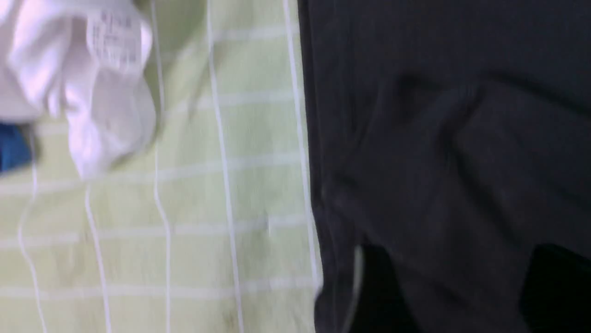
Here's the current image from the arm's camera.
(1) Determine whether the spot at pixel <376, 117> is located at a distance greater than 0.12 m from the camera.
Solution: Yes.
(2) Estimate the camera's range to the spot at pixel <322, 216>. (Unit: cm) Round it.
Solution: 24 cm from the camera.
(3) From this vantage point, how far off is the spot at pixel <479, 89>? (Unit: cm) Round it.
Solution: Roughly 22 cm from the viewpoint.
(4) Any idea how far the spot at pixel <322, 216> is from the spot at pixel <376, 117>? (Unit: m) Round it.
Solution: Estimated: 0.06 m.
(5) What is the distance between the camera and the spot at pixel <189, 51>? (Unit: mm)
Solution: It's about 249 mm away.
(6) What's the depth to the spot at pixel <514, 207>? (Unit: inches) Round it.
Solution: Its depth is about 9 in.
